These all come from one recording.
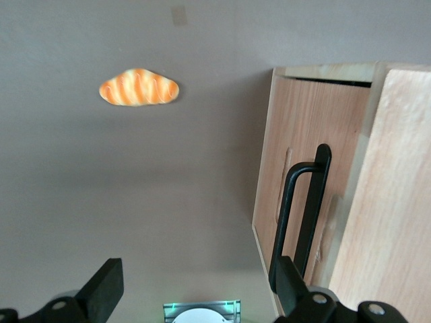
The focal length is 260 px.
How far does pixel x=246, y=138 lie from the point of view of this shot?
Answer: 524 mm.
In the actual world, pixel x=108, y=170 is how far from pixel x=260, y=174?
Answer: 313 mm.
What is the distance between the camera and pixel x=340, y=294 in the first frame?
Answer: 235 mm.
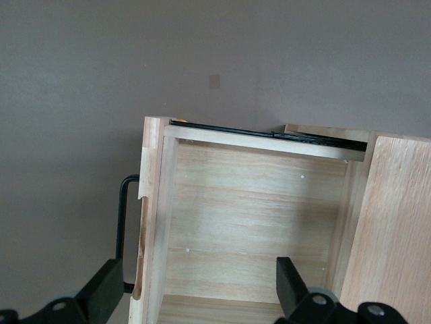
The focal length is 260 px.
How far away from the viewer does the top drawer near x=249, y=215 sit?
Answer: 410 mm.
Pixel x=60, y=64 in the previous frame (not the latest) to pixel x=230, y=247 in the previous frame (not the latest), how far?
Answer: 505 mm.
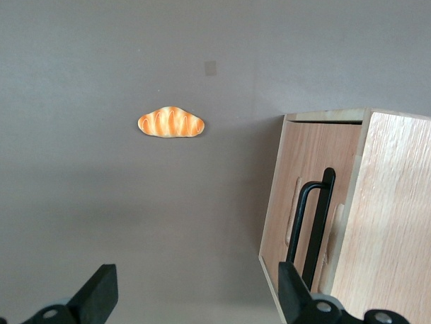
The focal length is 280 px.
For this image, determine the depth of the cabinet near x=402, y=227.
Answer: 296 mm.
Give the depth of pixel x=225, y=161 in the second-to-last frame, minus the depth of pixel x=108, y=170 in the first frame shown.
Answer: -144 mm.
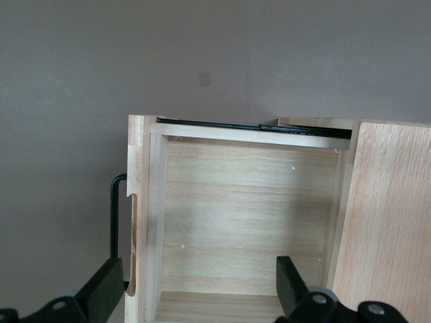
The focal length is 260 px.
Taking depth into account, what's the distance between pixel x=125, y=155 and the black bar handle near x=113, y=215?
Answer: 274 mm.
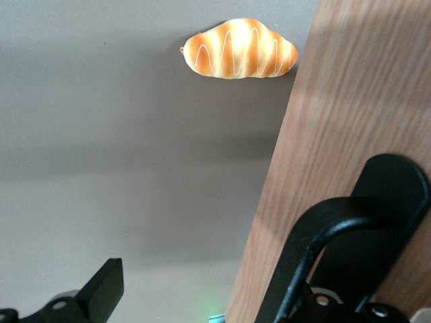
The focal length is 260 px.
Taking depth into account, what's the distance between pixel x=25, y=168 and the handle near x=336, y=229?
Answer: 360 mm.
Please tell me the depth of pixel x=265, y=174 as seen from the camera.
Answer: 410 mm.
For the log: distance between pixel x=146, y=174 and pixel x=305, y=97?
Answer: 265 mm.
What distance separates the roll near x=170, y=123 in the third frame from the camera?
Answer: 561 mm.
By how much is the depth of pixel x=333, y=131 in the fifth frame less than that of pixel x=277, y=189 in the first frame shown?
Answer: 297 mm.
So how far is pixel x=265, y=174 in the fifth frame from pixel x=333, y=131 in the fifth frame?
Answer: 284 mm.
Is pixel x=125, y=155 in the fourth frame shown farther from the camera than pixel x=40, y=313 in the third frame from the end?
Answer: Yes.
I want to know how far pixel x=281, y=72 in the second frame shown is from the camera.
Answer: 582 mm.
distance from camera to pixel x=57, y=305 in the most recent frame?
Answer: 100 mm.
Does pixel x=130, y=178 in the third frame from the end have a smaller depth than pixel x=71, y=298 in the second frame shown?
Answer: No.
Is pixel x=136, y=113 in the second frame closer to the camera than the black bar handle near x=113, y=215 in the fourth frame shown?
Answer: No.
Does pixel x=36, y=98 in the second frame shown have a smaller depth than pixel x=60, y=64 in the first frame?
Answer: No.
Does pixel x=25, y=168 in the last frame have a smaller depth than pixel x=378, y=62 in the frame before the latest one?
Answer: Yes.
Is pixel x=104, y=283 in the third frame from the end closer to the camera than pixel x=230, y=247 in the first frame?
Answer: Yes.
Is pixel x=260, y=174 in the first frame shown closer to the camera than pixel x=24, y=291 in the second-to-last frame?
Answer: Yes.
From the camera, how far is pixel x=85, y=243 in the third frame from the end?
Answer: 631 mm.
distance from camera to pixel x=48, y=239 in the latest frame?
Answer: 376 mm.
